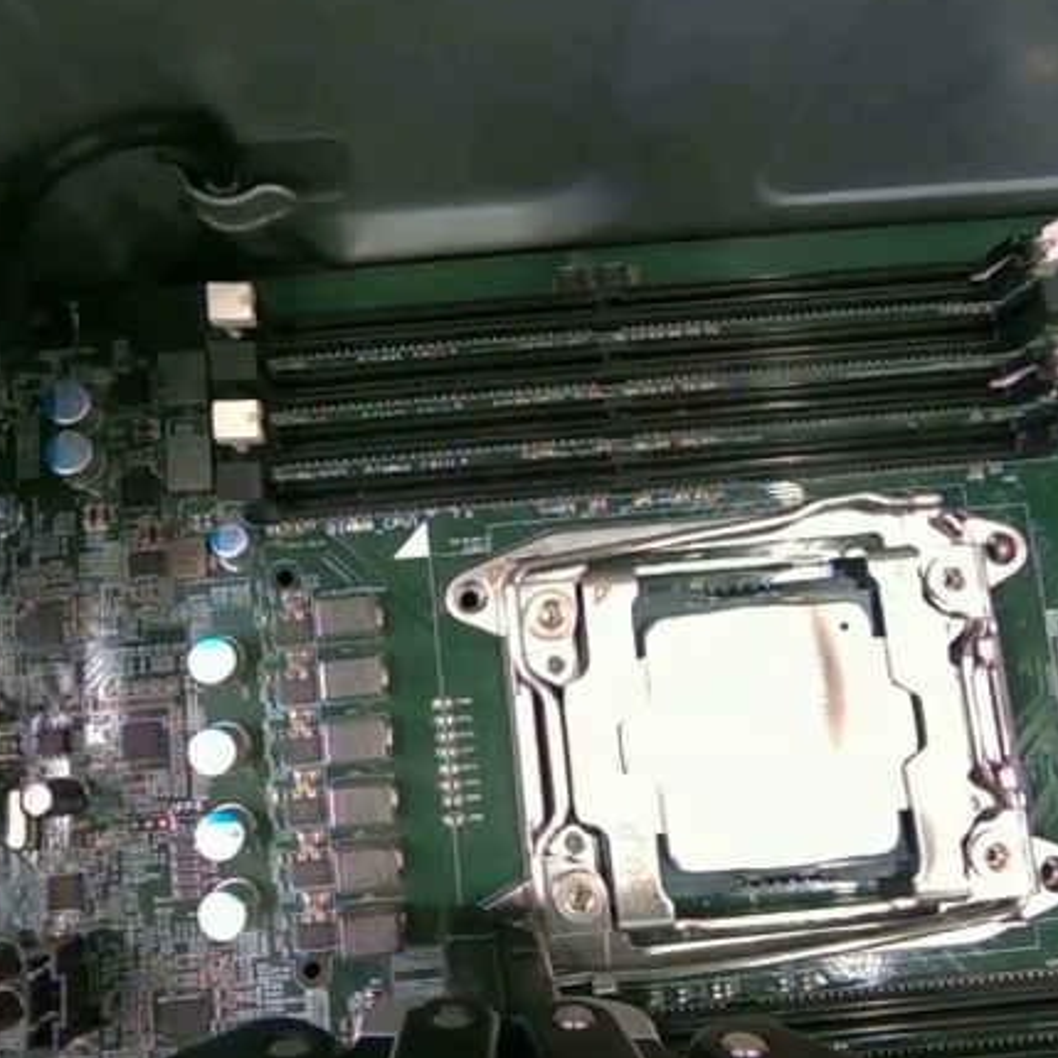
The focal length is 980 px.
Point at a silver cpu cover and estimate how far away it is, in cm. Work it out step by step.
Pixel: (770, 765)
Endpoints: (519, 768), (1006, 707)
Apparent size = √((1006 - 519)² + (768 - 707)²) = 491 px
Physical size ≈ 8.3 cm
Distance = focal length × physical size / apparent size = 980 × 8.3 / 491 = 16.6 cm
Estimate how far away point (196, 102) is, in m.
0.138
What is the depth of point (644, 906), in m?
0.158
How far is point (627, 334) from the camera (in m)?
0.177
